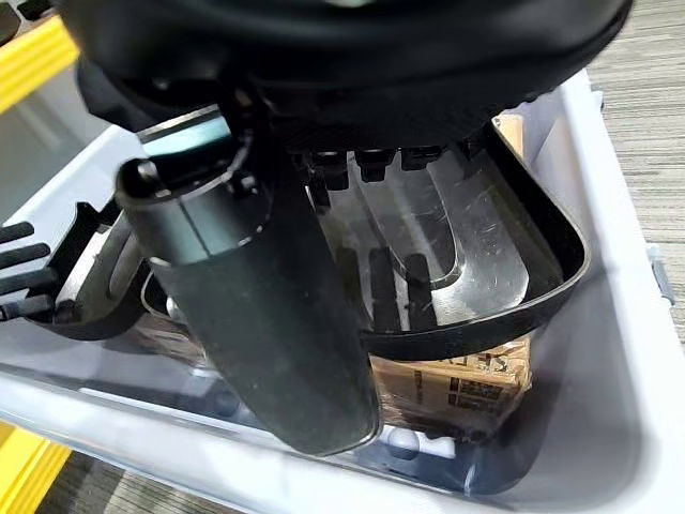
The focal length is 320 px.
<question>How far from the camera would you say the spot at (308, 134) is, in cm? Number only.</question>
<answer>6.4</answer>
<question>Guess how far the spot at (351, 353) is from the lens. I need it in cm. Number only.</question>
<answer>8.6</answer>
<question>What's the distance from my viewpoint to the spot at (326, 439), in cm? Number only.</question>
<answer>9.2</answer>
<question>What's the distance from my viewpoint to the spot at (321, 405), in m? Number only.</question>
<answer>0.085</answer>
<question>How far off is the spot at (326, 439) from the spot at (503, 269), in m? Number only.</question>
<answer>0.162</answer>
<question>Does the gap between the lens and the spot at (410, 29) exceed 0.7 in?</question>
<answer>Yes</answer>
